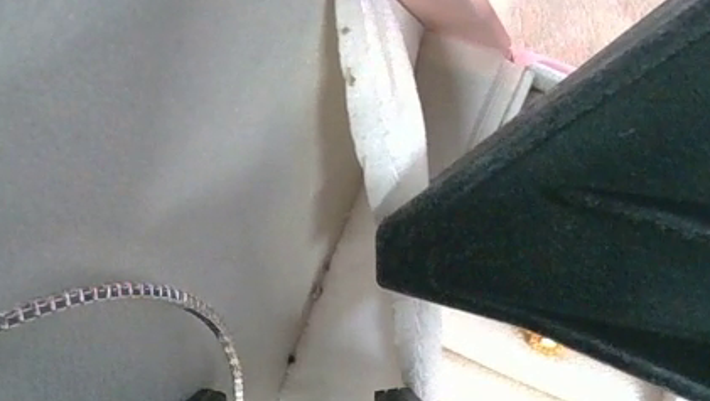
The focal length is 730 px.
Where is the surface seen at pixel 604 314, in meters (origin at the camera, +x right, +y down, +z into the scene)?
(0.039, 0.018, 0.112)

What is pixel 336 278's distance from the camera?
17.0cm

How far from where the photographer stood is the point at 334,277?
17.0 centimetres

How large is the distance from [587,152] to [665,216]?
0.014m

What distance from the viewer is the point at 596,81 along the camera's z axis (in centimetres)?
9.8

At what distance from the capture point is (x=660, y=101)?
0.098 m

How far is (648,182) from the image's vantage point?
102 millimetres

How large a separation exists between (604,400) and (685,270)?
0.074 meters

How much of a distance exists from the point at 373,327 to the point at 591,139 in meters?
0.077

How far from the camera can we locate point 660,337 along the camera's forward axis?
0.108 m

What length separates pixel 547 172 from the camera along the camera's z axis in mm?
109

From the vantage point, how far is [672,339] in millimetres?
107

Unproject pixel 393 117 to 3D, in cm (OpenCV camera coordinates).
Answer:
(0.7, -1.5, 13.7)

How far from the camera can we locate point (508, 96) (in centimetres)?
16.5

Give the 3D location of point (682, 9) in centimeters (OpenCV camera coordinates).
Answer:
(4.0, -2.3, 9.2)

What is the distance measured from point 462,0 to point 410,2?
0.011 metres
